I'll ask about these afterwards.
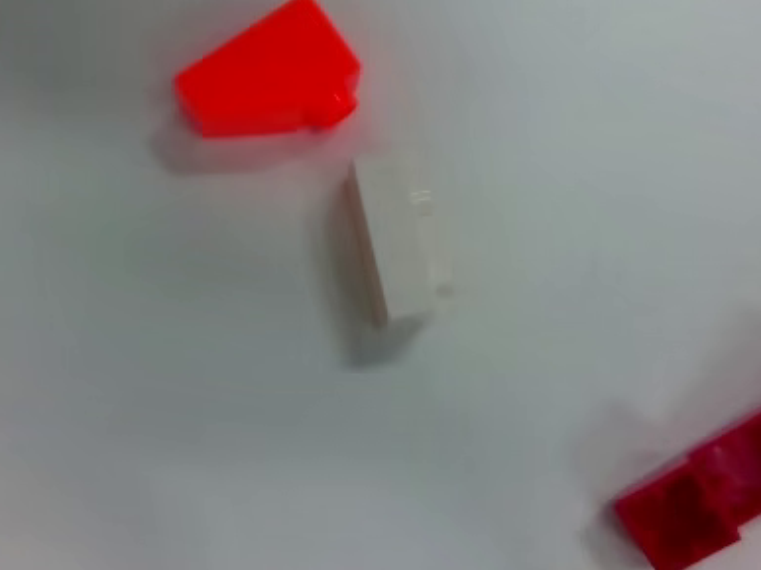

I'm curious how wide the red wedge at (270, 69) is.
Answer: The red wedge at (270, 69) is approximately 0.9 inches in width.
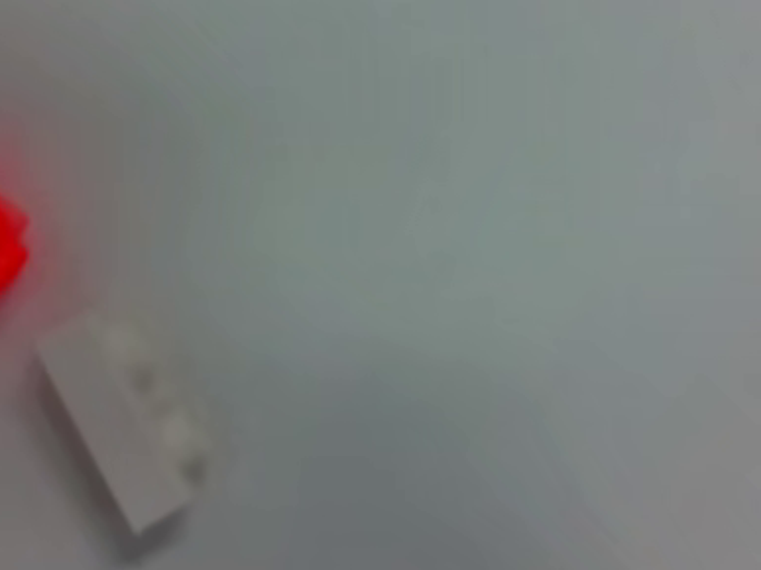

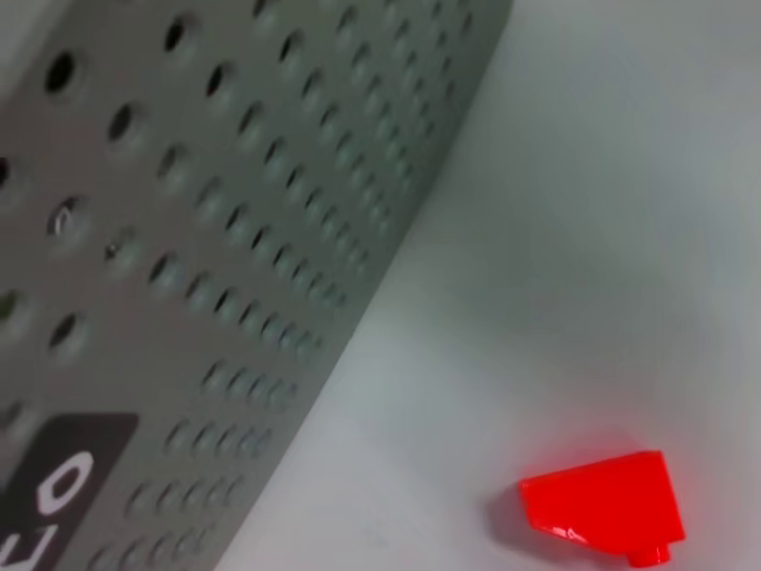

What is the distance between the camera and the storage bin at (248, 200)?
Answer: In this image, the depth of the storage bin at (248, 200) is roughly 4.3 inches.
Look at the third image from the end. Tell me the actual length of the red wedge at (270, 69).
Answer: Based on the photo, the length of the red wedge at (270, 69) is estimated at 1.3 inches.
